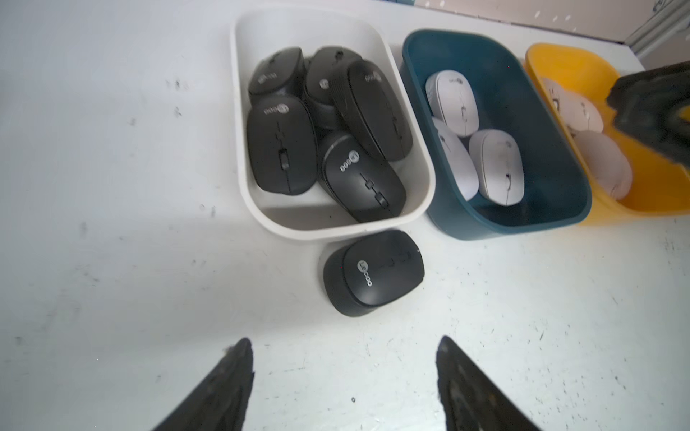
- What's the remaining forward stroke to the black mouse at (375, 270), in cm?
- About 10.0 centimetres.
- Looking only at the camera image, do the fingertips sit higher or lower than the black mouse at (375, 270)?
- Lower.
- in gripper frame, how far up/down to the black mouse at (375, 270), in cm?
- 4.8 centimetres down.
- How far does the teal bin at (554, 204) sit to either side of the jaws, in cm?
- 23.3 centimetres to the right.
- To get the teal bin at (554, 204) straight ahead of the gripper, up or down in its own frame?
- Down.
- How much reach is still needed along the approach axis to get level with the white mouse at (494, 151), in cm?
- About 22.5 centimetres.
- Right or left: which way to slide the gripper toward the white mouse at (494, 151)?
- Right.
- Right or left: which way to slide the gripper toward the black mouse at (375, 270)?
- Right.
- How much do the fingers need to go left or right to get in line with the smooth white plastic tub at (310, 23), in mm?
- 38 millimetres to the left.
